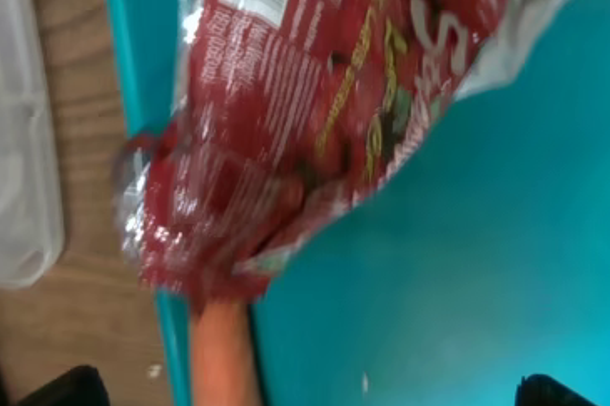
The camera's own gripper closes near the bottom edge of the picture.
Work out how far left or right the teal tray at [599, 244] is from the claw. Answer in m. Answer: 0.084 metres right, approximately.
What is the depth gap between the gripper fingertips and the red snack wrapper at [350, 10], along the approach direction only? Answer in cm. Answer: 5.3 centimetres along the approach axis.
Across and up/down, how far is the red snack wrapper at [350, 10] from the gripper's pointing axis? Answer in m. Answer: You'd move 0.009 metres right and 0.058 metres up.
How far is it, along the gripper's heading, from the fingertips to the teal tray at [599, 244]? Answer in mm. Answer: 66 millimetres more.
